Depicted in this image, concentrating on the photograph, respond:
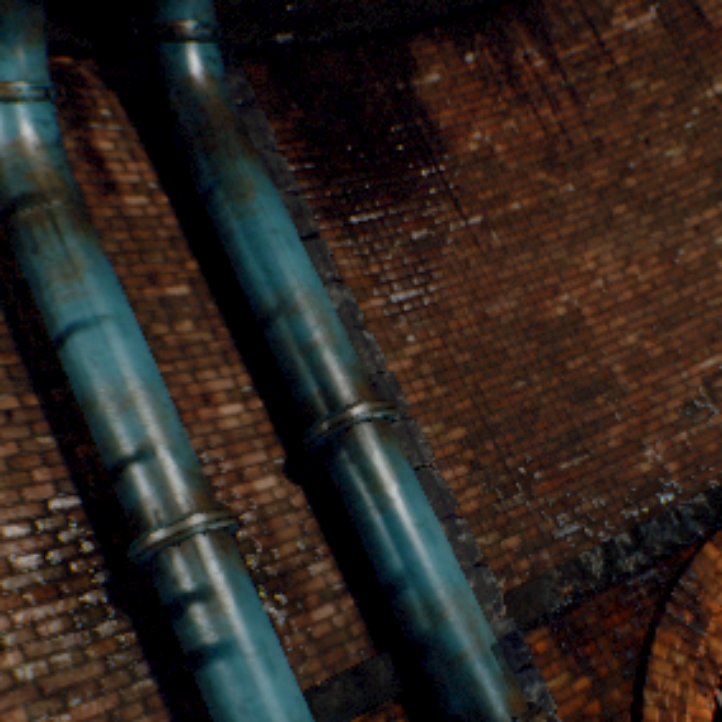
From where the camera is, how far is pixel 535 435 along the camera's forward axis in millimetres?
6179

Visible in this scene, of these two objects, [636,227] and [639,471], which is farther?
[636,227]

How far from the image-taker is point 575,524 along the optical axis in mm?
5908

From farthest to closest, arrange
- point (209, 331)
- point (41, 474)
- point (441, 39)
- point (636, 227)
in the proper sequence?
point (441, 39) > point (636, 227) > point (209, 331) > point (41, 474)

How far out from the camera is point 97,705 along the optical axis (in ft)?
13.6

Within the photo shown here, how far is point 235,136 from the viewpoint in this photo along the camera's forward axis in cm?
591

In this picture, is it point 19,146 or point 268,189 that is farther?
point 268,189

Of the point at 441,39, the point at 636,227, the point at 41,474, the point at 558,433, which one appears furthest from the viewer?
the point at 441,39

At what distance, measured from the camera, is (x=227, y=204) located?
5699 millimetres

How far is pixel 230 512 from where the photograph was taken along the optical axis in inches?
175

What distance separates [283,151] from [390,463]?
2960mm

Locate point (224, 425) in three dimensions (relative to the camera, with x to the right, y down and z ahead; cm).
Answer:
(-84, 45, 545)

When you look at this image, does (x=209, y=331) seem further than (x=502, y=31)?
No

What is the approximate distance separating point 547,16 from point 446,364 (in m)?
3.62

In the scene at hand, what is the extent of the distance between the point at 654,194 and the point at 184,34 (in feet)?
12.9

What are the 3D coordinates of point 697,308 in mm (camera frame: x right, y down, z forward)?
(2881, -436, 6682)

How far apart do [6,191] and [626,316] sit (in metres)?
4.50

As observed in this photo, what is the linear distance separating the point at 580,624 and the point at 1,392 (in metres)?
3.99

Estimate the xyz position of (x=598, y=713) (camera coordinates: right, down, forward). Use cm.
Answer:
(168, 249, 530)

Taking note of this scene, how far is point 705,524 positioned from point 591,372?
152cm

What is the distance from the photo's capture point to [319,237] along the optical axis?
6.35 metres

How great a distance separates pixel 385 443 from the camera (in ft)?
16.8

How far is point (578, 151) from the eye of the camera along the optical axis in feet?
23.8
